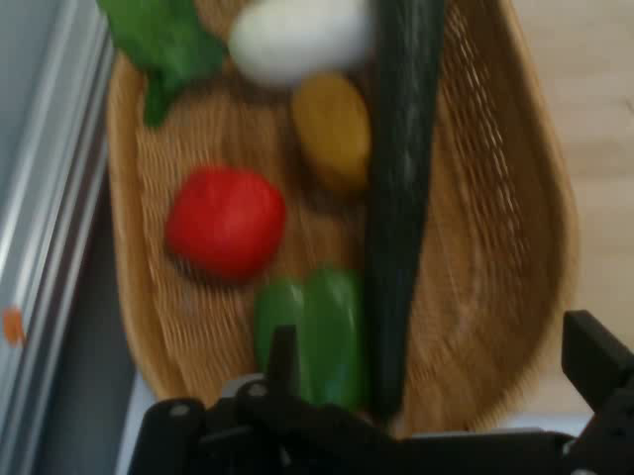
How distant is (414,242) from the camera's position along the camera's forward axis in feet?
1.121

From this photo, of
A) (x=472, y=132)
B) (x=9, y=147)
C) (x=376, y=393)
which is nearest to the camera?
(x=376, y=393)

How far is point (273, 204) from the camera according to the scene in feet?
1.226

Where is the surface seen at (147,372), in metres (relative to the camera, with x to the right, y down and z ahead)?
(-0.100, 0.080, 0.354)

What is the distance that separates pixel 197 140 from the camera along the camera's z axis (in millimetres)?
437

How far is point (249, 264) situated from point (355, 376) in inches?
3.76

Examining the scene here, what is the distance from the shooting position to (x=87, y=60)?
505 mm

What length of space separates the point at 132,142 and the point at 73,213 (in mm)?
102

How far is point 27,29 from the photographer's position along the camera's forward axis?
52.9 cm

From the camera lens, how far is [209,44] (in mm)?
423

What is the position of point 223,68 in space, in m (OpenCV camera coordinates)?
(-0.069, -0.124, 0.441)

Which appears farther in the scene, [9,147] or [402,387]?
[9,147]

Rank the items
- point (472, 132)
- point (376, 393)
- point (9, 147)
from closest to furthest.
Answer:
point (376, 393) → point (472, 132) → point (9, 147)

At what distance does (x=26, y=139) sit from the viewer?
1.622 ft

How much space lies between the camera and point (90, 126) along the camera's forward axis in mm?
488

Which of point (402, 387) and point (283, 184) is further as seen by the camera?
point (283, 184)

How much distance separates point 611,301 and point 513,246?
0.212ft

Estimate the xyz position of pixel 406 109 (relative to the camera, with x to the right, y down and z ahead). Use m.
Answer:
(0.049, -0.071, 0.332)

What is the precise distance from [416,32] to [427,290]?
154 mm

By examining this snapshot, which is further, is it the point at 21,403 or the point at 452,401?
the point at 21,403

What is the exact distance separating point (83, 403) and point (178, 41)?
0.874 ft

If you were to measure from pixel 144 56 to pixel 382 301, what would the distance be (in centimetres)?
22.8

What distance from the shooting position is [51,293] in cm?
45.2
